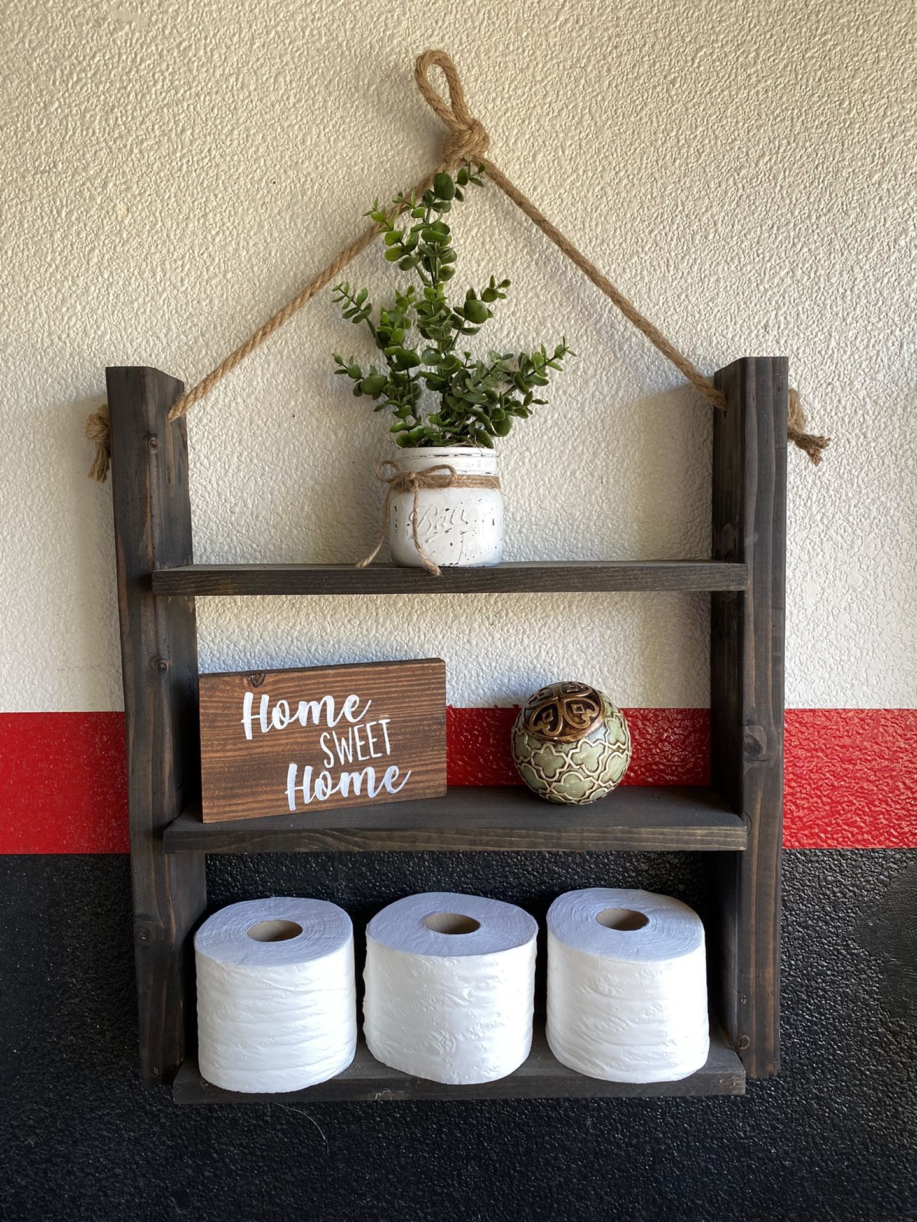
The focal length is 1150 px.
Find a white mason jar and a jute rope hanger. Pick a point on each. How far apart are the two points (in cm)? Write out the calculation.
White mason jar: at (447, 511), depth ≈ 78.0 cm
Jute rope hanger: at (458, 154), depth ≈ 84.3 cm
Gap in the image plane ≈ 26.8 cm
Depth gap = 84.3 − 78.0 = 6.3 cm
Straight-line distance = √(gap in the image plane² + depth gap²) = √(26.8² + 6.3²) = 27.5 cm
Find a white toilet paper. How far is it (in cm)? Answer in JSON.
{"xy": [627, 985], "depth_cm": 78.1}
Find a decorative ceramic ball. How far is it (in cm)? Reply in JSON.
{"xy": [571, 743], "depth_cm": 81.1}
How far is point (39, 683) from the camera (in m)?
0.902
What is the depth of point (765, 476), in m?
0.804
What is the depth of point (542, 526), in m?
0.882
